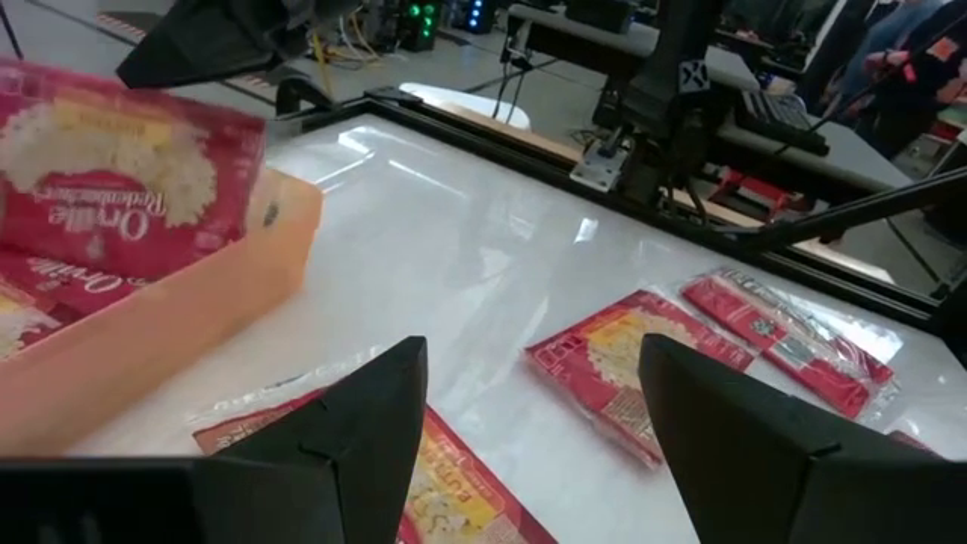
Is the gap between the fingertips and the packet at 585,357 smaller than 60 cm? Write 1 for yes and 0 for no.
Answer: 1
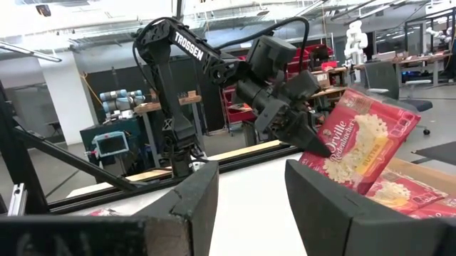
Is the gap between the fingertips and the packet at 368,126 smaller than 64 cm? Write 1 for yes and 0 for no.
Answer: 1
